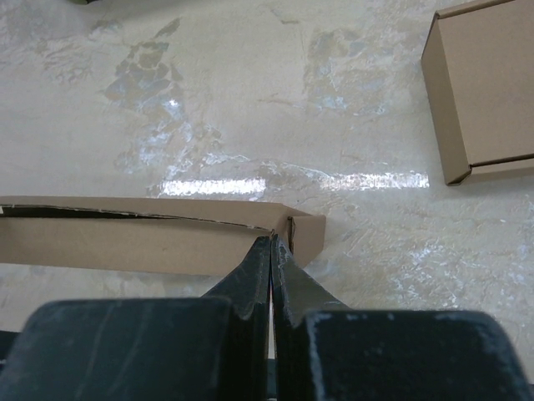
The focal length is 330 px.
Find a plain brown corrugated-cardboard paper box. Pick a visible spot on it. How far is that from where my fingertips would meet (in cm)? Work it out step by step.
Where the fingertips would meet: pixel (270, 245), depth ≈ 14.9 cm
Plain brown corrugated-cardboard paper box: pixel (153, 236), depth ≈ 17.7 cm
Ahead = object depth - fingertip depth = 17.7 - 14.9 = 2.8 cm
Right of the fingertips ≈ -6.4 cm
Down from the fingertips ≈ -0.1 cm
Total distance = √(ahead² + right² + down²) = √(2.8² + (-6.4)² + (-0.1)²) = 7.0 cm
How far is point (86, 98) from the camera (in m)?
0.37
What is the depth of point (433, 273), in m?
0.26
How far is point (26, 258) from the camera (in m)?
0.20
